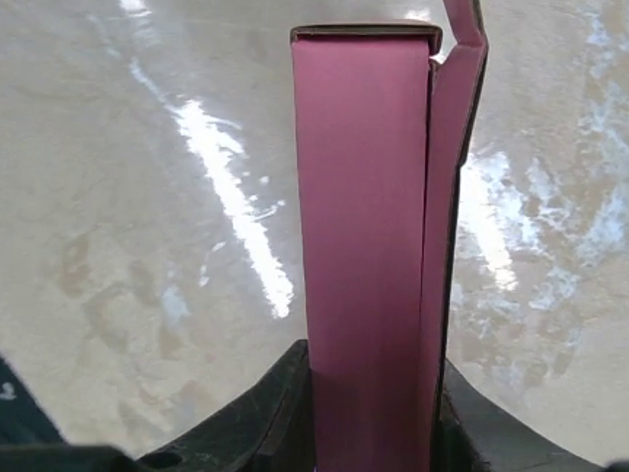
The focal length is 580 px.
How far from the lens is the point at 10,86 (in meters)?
0.205

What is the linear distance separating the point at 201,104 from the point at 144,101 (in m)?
0.019

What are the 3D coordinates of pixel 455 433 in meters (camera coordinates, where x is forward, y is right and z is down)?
(0.080, 0.020, 0.029)

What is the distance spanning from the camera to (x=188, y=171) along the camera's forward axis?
0.211m

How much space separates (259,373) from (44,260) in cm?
9.2

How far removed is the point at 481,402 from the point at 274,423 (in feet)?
0.114

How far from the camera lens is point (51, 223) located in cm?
21.9

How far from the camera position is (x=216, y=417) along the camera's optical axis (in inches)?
3.58

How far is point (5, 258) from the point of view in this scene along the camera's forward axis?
224 millimetres

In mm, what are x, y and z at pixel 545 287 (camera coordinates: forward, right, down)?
(219, 92, 20)

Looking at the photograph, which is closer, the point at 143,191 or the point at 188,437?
the point at 188,437

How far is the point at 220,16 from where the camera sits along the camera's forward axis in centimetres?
19.5

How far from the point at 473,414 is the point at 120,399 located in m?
0.191

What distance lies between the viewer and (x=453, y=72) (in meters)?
0.096

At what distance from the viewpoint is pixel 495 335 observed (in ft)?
0.743

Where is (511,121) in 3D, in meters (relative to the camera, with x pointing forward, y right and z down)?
(0.201, 0.070, -0.041)

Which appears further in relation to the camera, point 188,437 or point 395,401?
point 395,401

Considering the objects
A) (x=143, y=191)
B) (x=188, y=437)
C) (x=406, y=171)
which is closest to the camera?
(x=188, y=437)

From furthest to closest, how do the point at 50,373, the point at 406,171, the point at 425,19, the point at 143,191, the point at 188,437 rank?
the point at 50,373 → the point at 143,191 → the point at 425,19 → the point at 406,171 → the point at 188,437

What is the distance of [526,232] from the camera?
213mm

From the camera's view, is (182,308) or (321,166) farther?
(182,308)

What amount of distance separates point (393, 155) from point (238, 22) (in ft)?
0.376

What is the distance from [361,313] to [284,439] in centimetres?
3.8
